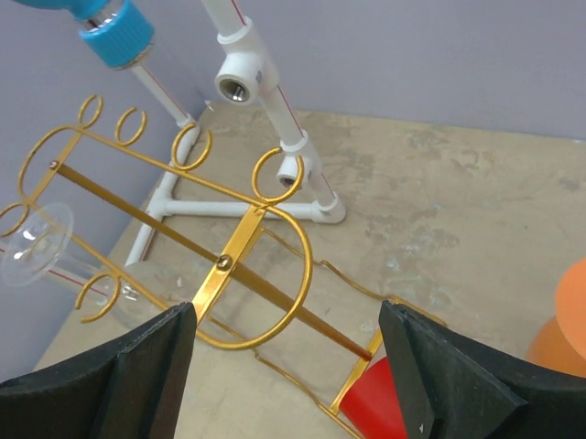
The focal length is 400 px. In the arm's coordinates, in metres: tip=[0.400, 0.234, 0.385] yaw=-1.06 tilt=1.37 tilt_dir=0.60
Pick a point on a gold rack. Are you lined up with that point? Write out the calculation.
Gold rack: at (229, 269)
Spot straight below the gripper: (427, 404)
Gap right in the picture ≈ -0.054 m
Gap up in the picture ≈ 0.037 m
Picture right, in the arm's axes = (cos(yaw), sin(yaw)) = (cos(-1.06), sin(-1.06)) = (0.489, -0.872)
Picture up, in the arm's axes = (-sin(yaw), cos(yaw)) = (0.872, 0.489)
Move = gap right * picture right + gap up * picture up = -0.054 * (0.489, -0.872) + 0.037 * (0.872, 0.489) = (0.006, 0.065) m
Target = tip + move = (0.400, 0.234) + (0.006, 0.065) = (0.406, 0.299) m
Length of the move = sqrt(0.006^2 + 0.065^2) = 0.065 m
Lined up (within 0.02 m)? 0.065 >= 0.02, so no
